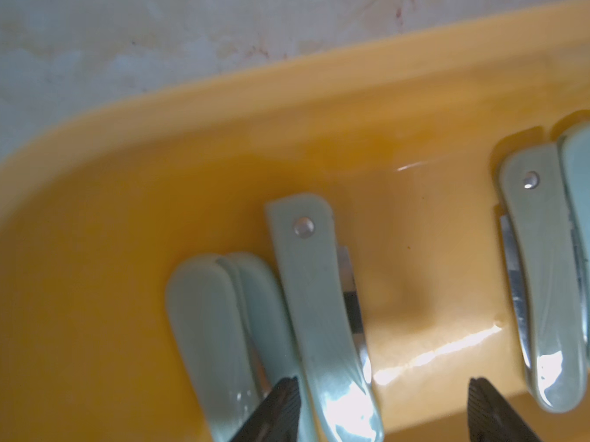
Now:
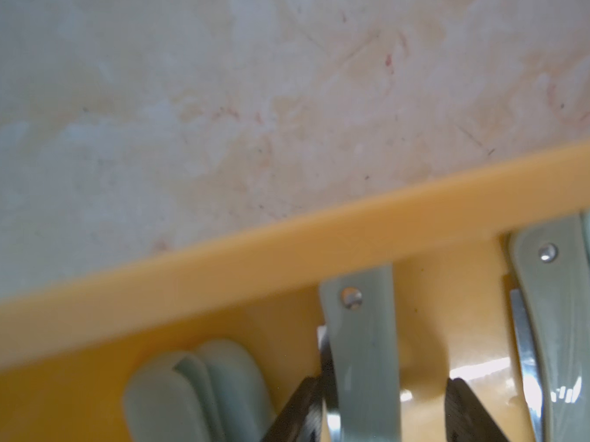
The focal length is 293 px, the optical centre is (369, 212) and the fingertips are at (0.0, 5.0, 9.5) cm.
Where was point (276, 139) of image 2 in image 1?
[300, 72]
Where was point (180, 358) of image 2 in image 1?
[214, 259]
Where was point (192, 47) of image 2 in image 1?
out of view
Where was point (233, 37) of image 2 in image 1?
out of view
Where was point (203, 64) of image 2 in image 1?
[239, 8]
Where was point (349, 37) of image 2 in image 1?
out of view
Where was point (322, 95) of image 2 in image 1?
[341, 41]
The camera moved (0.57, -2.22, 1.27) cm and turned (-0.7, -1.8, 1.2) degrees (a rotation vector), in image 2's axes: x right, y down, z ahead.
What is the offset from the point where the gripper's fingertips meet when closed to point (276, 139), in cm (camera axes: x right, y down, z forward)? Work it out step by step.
Match in image 1: (300, 72)
Lens distortion: small, but non-square pixels can throw off triangulation
Depth ≈ 8.1 cm
Right of the camera = (x - centre x) · depth / focal length = (276 - 369) · 8.1 / 293 = -2.6 cm
Down from the camera = (y - centre y) · depth / focal length = (139 - 212) · 8.1 / 293 = -2.0 cm
From the fingertips = (right, down, depth) - fingertips = (-2.6, -2.0, 8.1) - (0.0, 5.0, 9.5) = (-2.6, -7.0, -1.4) cm
Would closing now pinch that exact spot? no
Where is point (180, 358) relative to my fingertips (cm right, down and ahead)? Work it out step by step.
Match in image 1: (214, 259)
Lens distortion: small
Corrected for the turn = (214, 259) rotated by (0.7, 1.8, -1.2) degrees = (227, 258)
Disparity in y = 258 - 358 = -100 px
Pixels from centre = 258 - 212 = 46 px
Depth = (focal length · move down - pixels from centre · move ahead) / disparity = (293 · (-2.22) - 46 · 1.27) / (-100) = (-650.46 - 58.42) / (-100) = -708.88 / (-100) = 7.1 cm
Right of the camera ≈ -4.6 cm
Down from the camera ≈ 3.3 cm
From the fingertips = (right, down, depth) - fingertips = (-4.6, 3.3, 7.1) - (0.0, 5.0, 9.5) = (-4.6, -1.7, -2.4) cm
Would closing now pinch that exact spot? no
